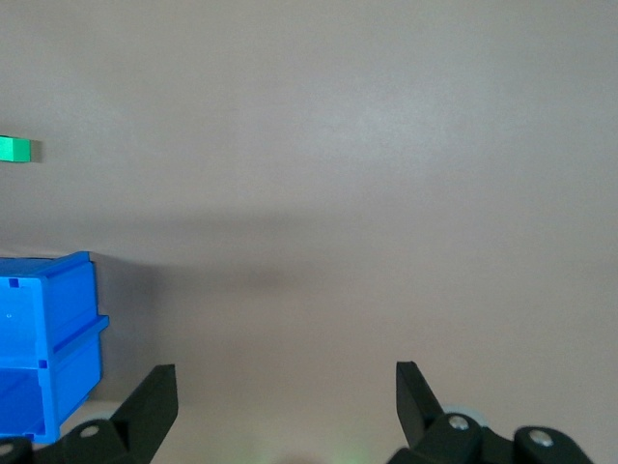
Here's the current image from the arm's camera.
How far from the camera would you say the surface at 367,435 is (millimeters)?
Maybe 681 mm.
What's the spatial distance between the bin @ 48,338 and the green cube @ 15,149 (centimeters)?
Estimated: 29.3 cm.
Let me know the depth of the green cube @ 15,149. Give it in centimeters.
I'd estimate 56.7 cm.
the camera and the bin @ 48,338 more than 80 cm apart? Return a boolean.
False
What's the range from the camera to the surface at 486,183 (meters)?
Roughly 0.585 m from the viewpoint.
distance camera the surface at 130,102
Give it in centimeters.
Maybe 58.5 cm.
